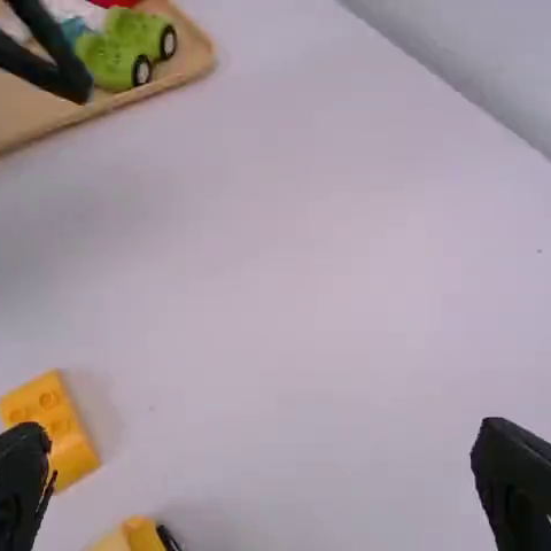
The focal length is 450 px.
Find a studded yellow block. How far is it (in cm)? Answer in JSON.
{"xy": [41, 401], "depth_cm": 23.7}
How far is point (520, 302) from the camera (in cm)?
30.3
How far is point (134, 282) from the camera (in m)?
0.298
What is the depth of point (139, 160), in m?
0.354
